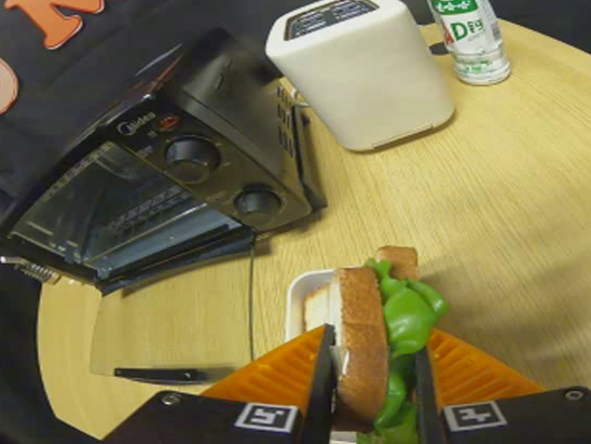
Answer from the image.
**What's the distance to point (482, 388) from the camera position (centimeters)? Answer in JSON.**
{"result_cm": 8.0}

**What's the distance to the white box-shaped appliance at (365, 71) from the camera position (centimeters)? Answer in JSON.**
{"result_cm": 25.6}

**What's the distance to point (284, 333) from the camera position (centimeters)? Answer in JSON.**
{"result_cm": 27.6}

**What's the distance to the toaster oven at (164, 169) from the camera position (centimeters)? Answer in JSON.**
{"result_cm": 23.1}

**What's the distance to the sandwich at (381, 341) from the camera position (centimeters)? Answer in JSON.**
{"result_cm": 10.7}

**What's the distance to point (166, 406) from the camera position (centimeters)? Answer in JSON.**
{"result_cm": 7.6}

